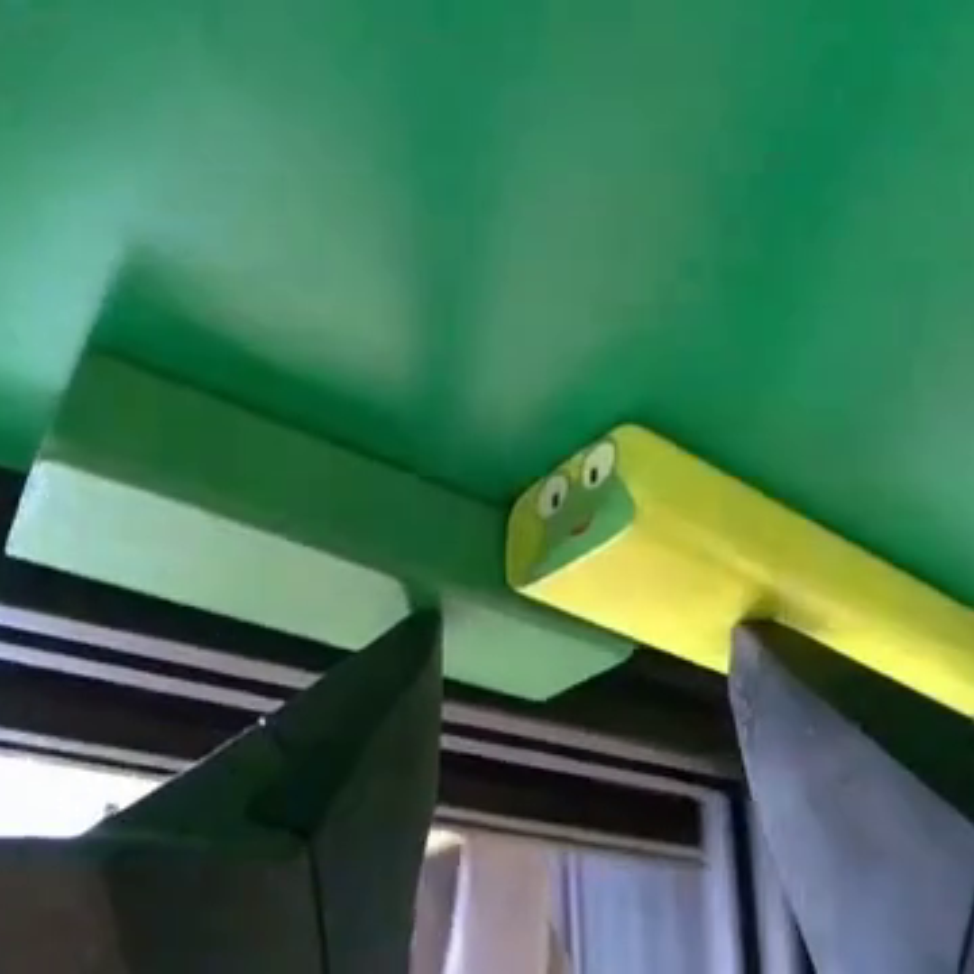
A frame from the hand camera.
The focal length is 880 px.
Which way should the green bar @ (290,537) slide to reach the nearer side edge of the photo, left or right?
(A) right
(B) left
(B)
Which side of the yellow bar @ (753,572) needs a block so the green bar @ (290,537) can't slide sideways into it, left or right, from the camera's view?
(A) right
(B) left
(B)
